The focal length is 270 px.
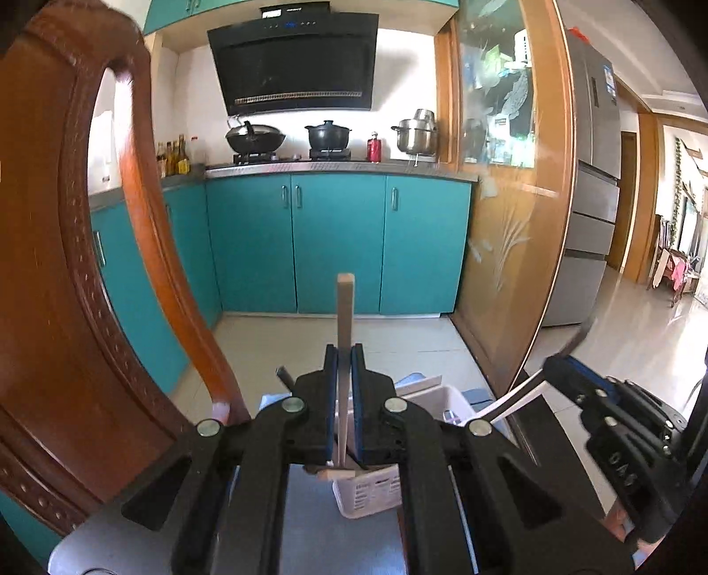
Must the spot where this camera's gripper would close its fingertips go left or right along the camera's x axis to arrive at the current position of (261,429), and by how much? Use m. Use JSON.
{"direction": "left", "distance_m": 0.023}

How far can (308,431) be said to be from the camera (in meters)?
0.074

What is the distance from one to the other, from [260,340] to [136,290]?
0.663 m

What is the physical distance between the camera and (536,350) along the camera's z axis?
46.25 inches

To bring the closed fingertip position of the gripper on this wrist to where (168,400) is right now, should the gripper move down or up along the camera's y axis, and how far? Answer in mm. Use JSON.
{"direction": "down", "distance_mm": 70}

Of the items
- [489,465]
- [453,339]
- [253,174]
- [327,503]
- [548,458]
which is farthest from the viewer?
[453,339]

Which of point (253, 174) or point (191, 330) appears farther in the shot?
point (253, 174)

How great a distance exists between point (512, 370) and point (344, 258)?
894 millimetres

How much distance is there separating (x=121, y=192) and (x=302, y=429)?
34.77 inches

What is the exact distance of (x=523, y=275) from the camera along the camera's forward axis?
2.712 ft

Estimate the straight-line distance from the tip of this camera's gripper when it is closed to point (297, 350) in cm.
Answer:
112.5

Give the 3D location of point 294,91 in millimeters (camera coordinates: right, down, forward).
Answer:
(-283, -1130, 1270)

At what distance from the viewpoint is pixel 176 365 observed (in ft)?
3.045

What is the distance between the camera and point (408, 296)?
1393mm

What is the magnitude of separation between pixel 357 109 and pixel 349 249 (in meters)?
0.900

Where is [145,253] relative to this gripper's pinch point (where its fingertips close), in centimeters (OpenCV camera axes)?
(-20.2, -6.9, 9.4)

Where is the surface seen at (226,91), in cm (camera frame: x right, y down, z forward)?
(-69.2, -115.8, 120.5)

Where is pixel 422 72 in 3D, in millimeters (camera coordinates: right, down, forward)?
(511, -1389, 1308)

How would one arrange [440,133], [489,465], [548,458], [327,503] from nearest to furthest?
1. [489,465]
2. [327,503]
3. [548,458]
4. [440,133]

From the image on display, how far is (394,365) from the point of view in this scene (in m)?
1.142

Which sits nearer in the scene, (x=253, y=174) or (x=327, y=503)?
(x=327, y=503)

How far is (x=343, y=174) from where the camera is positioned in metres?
1.123

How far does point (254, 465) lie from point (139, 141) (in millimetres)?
296

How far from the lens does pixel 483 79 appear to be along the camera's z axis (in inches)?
35.28

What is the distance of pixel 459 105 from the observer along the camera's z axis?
3.952 ft

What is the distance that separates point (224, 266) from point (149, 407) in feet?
3.970

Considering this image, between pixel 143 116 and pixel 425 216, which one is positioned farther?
pixel 425 216
